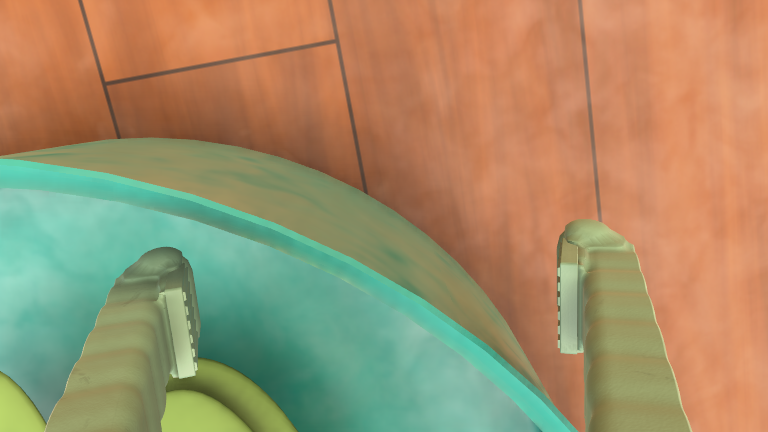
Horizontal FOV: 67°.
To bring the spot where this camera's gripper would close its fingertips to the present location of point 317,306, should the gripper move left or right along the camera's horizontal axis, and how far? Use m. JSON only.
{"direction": "left", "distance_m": 0.039}

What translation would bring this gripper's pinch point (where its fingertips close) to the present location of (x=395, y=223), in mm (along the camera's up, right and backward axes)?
(22, 9, -74)

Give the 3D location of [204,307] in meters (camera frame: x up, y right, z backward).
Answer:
(-0.058, -0.114, -0.368)

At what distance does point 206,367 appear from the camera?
0.286 m

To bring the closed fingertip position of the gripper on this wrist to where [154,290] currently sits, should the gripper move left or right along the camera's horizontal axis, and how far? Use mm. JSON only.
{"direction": "left", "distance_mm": 75}

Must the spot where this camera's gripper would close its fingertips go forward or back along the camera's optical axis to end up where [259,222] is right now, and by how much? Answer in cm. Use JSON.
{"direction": "back", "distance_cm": 5.9}

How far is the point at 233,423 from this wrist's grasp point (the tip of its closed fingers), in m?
0.107

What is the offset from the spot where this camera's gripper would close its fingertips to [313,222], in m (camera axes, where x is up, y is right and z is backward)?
(0.024, -0.024, 0.010)

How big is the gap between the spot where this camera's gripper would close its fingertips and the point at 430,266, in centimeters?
4.4

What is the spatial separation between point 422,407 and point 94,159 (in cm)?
25.8

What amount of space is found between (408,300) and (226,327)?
0.739 ft

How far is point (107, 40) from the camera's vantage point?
0.335 m

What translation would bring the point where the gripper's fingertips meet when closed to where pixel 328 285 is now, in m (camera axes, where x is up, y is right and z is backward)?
(-0.018, -0.032, -0.132)

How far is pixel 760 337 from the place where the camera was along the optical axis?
1.238 feet

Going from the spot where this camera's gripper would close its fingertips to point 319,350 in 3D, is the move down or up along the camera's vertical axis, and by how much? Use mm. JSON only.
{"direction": "down", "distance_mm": 61}

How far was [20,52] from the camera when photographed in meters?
0.336

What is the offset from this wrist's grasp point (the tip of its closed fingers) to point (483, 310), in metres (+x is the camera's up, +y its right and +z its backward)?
(-0.020, 0.051, -0.047)

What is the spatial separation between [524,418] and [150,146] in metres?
0.285

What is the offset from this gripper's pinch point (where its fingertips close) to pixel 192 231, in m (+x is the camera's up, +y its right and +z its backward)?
(0.016, -0.115, -0.124)

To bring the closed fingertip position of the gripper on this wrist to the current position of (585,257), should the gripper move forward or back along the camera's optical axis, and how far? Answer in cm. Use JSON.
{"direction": "back", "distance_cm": 3.8}
